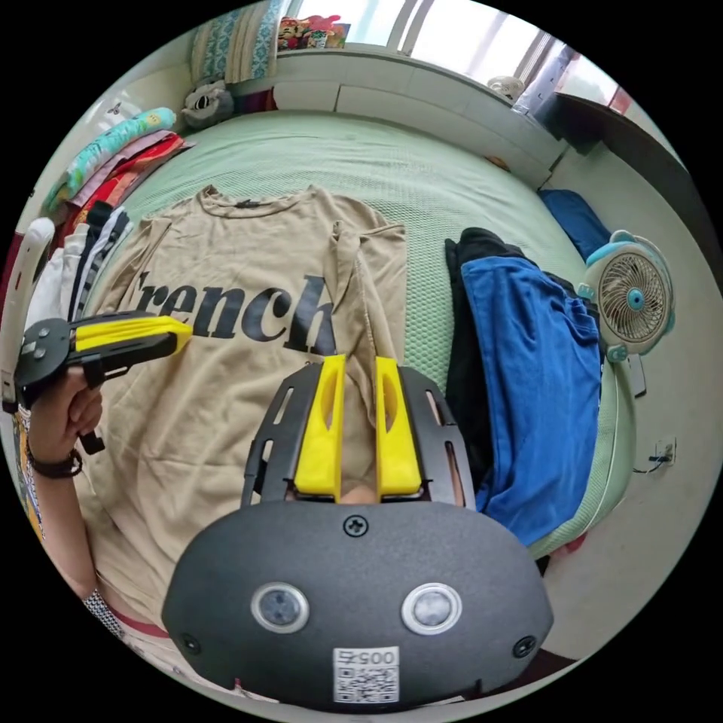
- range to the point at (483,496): 137 mm.
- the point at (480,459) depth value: 155 mm.
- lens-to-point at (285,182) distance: 288 mm.
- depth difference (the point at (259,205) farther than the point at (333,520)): 207 mm.
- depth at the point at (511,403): 143 mm.
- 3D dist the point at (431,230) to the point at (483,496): 368 mm.
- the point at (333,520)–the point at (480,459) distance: 158 mm.
